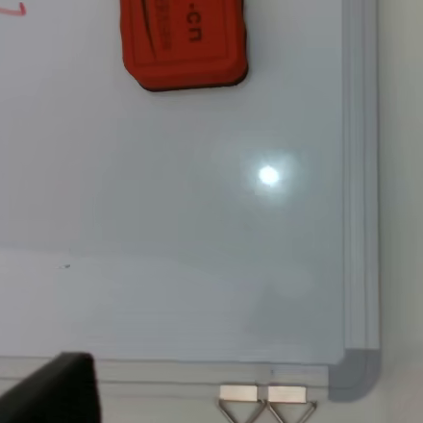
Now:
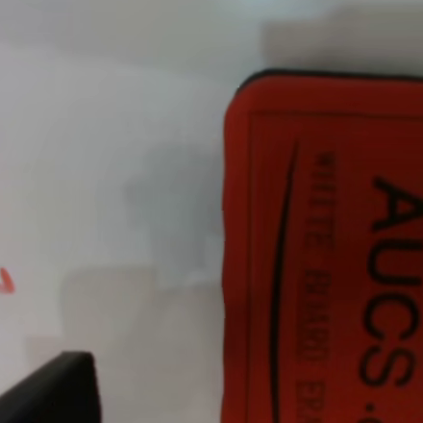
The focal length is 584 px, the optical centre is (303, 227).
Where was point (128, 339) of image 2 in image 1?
[67, 34]
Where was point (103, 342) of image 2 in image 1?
[53, 38]
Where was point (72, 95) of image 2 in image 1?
out of view
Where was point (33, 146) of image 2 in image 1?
out of view
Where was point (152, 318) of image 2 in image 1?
[79, 20]
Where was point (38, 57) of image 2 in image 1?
out of view
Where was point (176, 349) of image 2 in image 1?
[93, 38]
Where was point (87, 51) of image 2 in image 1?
out of view
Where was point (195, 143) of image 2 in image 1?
out of view
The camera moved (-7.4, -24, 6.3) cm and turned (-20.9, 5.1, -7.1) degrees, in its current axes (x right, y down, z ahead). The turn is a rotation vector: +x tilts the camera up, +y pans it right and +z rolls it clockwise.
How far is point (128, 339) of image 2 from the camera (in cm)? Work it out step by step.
Same point in image 1: (67, 34)
Lens distortion: small
With the camera's turn undone = (67, 34) rotated by (20.9, -5.1, 7.1) degrees = (-14, -311)
Shift in y = -311 - 339 = -650 px
Pixels from centre = -311 - 227 = -538 px
Depth = (focal length * move down - pixels from centre * move ahead) / shift = (584 * (-24) - (-538) * 6.3) / (-650) = (-14016 - (-3389.4)) / (-650) = -10626.6 / (-650) = 16.3 cm
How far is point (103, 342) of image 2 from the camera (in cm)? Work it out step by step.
Same point in image 1: (53, 38)
Lens distortion: small
With the camera's turn undone = (53, 38) rotated by (20.9, -5.1, 7.1) degrees = (-33, -308)
Shift in y = -308 - 342 = -650 px
Pixels from centre = -308 - 227 = -535 px
Depth = (focal length * move down - pixels from centre * move ahead) / shift = (584 * (-24) - (-535) * 6.3) / (-650) = (-14016 - (-3370.5)) / (-650) = -10645.5 / (-650) = 16.4 cm
